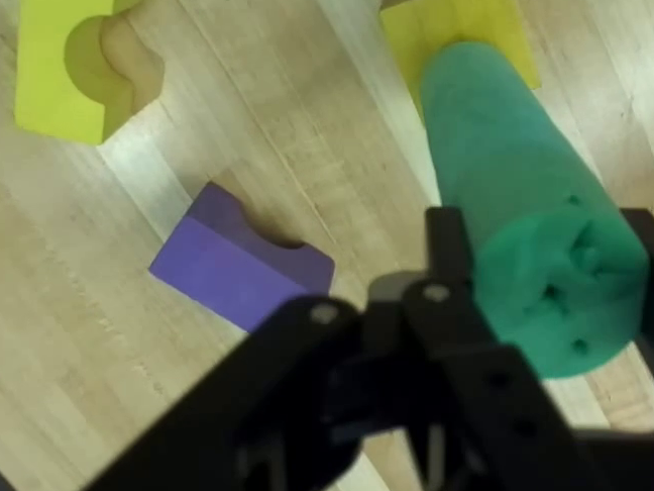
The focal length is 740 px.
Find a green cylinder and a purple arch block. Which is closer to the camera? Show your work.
Green cylinder: at (558, 276), depth ~ 14.3 cm
Purple arch block: at (240, 273), depth ~ 33.8 cm
Compare the depths: 14.3 < 33.8
Closer: green cylinder
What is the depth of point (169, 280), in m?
0.339
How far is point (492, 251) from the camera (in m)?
0.140
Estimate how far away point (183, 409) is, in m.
0.095
